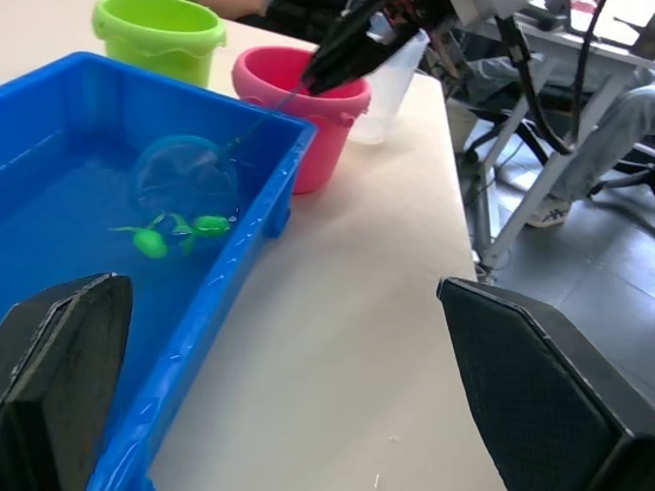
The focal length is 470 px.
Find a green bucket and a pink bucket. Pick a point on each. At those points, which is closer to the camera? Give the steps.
Green bucket: at (170, 37), depth ≈ 35.0 cm
Pink bucket: at (344, 106), depth ≈ 29.5 cm
Comparison: 29.5 < 35.0
Closer to the camera: pink bucket
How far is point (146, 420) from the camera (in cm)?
13.6
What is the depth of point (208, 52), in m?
0.37
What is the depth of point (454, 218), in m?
0.40
